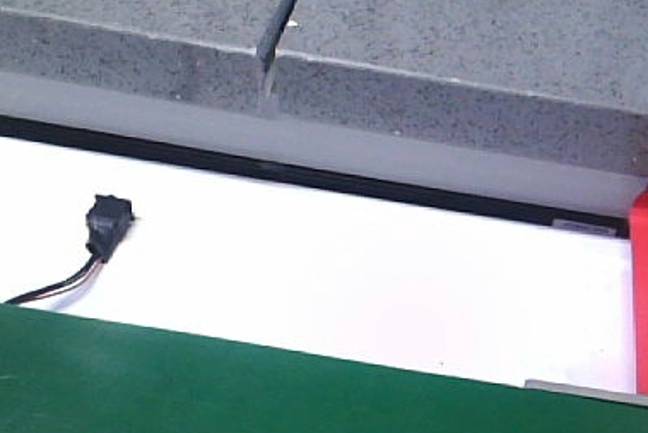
### I'd like the real length of the small black connector at (111, 213), please. (in cm) Roughly is fine. Digits only.
4

### What's the distance from my viewpoint to the small black connector at (111, 213), in cm? Roughly is fine. Digits only.
48

